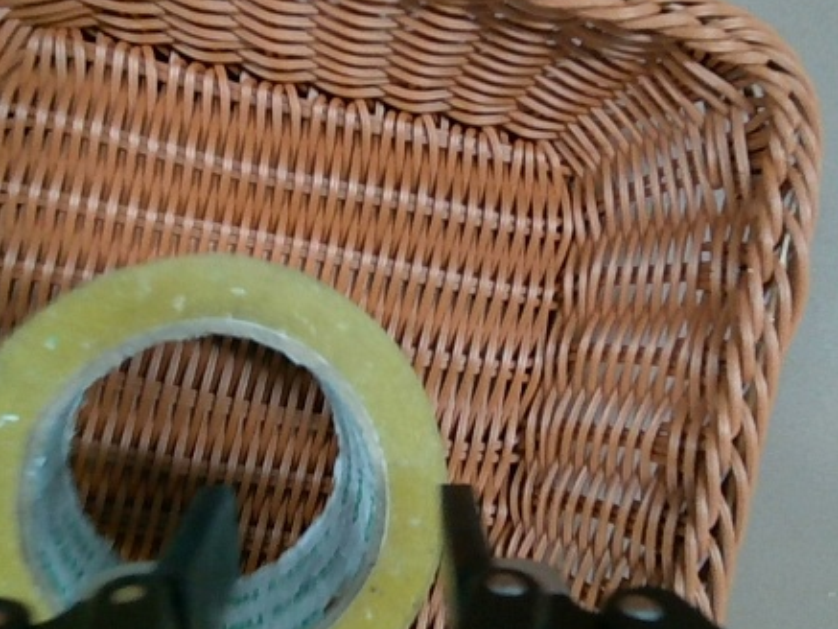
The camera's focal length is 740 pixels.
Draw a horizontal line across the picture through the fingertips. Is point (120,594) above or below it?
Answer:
Below
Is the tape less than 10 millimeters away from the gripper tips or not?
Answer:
No
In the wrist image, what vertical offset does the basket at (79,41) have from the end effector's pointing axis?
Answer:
Up by 114 millimeters
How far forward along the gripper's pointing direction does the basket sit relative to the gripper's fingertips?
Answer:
59 millimeters
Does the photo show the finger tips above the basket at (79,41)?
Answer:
No
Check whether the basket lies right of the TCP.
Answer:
No
